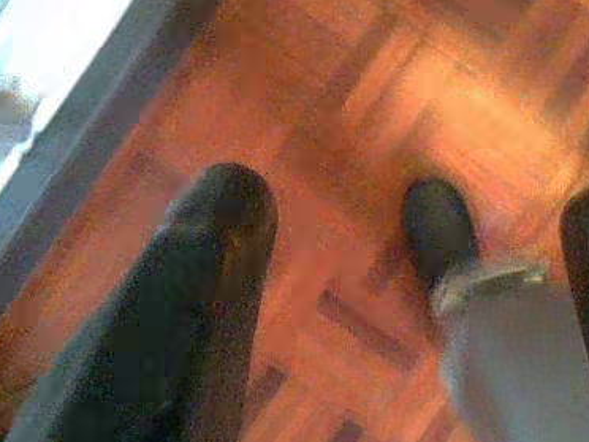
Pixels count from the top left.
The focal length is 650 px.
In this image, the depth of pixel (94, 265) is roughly 68 cm.
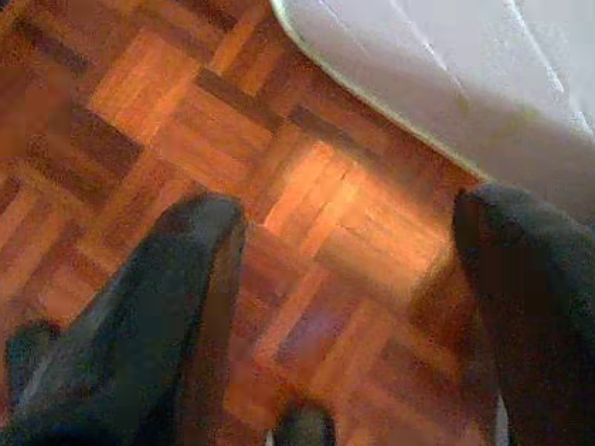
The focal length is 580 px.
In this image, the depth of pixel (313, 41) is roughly 65 cm.
